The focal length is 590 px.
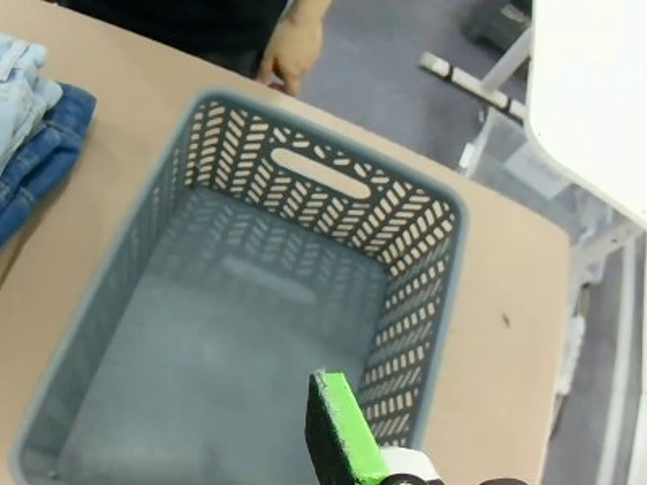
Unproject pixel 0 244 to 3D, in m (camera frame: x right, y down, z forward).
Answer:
(-0.243, 0.001, 0.397)

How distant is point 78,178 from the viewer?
0.477 m

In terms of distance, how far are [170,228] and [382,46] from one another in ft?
5.482

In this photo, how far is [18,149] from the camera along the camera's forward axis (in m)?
0.405

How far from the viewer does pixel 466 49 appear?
83.19 inches

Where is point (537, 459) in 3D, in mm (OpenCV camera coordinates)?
(206, 202, 503)

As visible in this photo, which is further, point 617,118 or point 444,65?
point 444,65

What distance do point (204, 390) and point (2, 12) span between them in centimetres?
44.9

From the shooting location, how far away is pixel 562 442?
1551 mm

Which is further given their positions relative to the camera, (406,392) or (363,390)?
(363,390)

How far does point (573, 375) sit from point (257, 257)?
4.852 ft

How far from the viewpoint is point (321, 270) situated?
51.0 centimetres

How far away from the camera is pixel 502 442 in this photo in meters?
0.500

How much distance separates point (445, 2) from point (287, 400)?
2.146m

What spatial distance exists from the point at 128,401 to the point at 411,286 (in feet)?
0.783

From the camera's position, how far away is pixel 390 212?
0.471 meters

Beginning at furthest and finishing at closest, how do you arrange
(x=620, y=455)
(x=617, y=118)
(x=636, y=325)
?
1. (x=636, y=325)
2. (x=620, y=455)
3. (x=617, y=118)

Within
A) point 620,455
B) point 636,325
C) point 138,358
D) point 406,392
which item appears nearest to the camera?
point 406,392

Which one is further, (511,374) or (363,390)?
(511,374)

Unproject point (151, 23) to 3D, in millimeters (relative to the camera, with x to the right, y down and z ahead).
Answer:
(-206, -271, 663)

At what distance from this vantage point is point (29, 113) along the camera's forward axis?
1.299 feet

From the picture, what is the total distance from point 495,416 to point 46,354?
1.284 ft

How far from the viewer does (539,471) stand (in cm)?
49.9
